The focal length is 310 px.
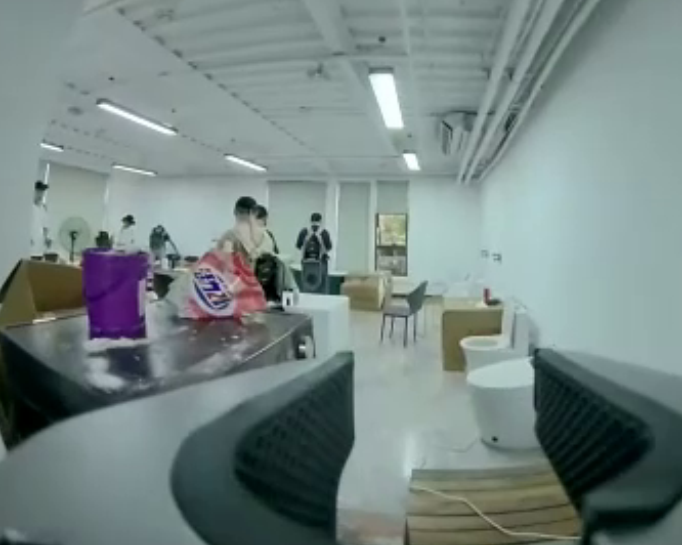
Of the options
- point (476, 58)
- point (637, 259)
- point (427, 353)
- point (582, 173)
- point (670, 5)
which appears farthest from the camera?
point (427, 353)

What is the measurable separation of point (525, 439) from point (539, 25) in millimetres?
2464

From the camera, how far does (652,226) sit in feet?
2.631

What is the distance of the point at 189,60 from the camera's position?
2526 mm

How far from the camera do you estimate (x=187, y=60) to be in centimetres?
252.0

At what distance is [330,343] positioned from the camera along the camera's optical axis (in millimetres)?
3438

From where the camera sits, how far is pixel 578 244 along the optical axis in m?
1.512

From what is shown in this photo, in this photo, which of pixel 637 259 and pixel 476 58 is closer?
pixel 637 259

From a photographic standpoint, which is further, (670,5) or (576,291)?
(576,291)

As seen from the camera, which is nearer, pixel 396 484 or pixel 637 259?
pixel 637 259

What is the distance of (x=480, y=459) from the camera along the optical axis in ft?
5.592

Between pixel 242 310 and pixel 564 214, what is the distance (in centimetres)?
196.4

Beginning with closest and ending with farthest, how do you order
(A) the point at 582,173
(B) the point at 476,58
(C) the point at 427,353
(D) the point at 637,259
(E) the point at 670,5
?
(E) the point at 670,5, (D) the point at 637,259, (A) the point at 582,173, (B) the point at 476,58, (C) the point at 427,353

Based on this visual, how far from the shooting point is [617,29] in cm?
75.1

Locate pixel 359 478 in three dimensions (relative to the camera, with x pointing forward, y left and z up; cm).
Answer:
(173.4, -4.3, -119.4)

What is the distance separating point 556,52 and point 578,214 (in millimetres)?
1011

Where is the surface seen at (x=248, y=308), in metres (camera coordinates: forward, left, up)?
(0.908, 0.256, -0.101)

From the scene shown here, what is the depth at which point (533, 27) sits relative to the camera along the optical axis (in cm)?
107.4

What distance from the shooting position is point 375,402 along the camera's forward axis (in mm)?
2595

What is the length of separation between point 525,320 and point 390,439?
4.644 ft

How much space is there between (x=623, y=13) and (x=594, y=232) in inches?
45.78

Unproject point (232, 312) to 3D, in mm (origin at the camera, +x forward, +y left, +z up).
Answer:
(883, 294, -111)

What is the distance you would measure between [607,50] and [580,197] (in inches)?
34.62
